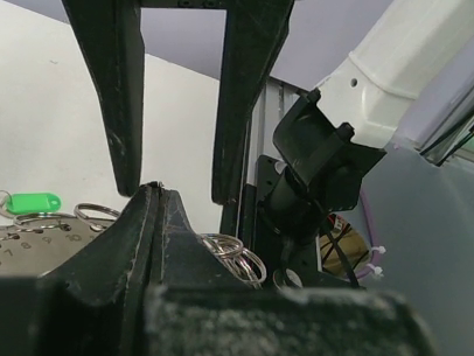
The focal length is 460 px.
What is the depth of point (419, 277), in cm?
50.2
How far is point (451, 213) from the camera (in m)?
0.616
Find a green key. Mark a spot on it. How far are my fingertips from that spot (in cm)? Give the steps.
Where the fingertips would meet: at (159, 198), depth ≈ 14.9 cm
Green key: at (30, 203), depth ≈ 40.9 cm
Forward = object depth - fingertip depth = 40.9 - 14.9 = 26.0 cm
Right of the fingertips ≈ -12.4 cm
Down from the fingertips ≈ 3.5 cm
Distance = √(forward² + right² + down²) = √(26.0² + (-12.4)² + 3.5²) = 29.0 cm
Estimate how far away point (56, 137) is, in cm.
49.3
